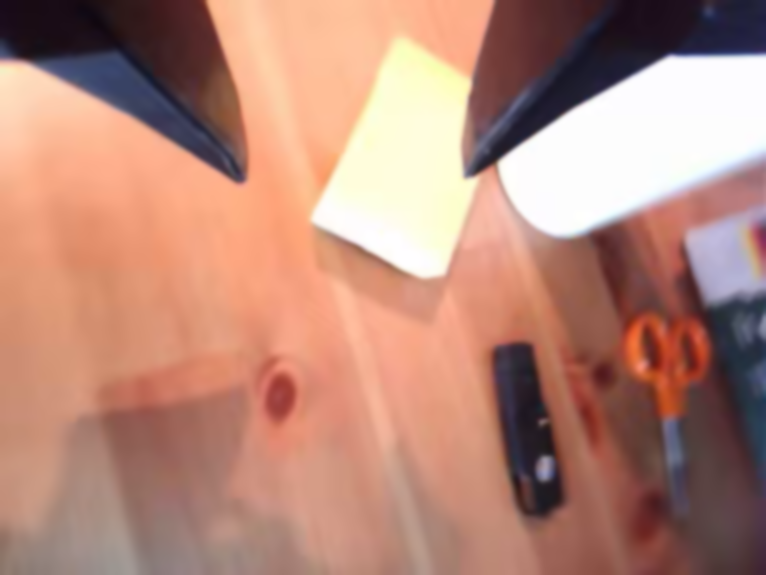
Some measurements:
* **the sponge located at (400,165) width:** 2.2 in
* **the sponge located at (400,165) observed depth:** 8.2 in
